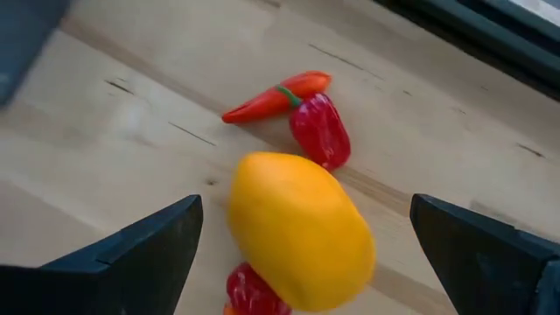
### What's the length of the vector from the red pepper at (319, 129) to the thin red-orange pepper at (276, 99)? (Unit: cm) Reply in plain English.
The distance from the red pepper at (319, 129) to the thin red-orange pepper at (276, 99) is 2.7 centimetres.

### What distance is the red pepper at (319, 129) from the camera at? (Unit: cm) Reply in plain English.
From where the picture was taken, the red pepper at (319, 129) is about 13.6 centimetres away.

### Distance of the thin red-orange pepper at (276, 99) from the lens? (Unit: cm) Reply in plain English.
The depth of the thin red-orange pepper at (276, 99) is 14.2 centimetres.

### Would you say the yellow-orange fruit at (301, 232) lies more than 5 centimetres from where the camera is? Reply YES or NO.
YES

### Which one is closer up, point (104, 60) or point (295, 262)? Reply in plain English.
Weighing point (104, 60) against point (295, 262) for camera distance, the nearer is point (295, 262).

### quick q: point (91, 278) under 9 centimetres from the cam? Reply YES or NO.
YES

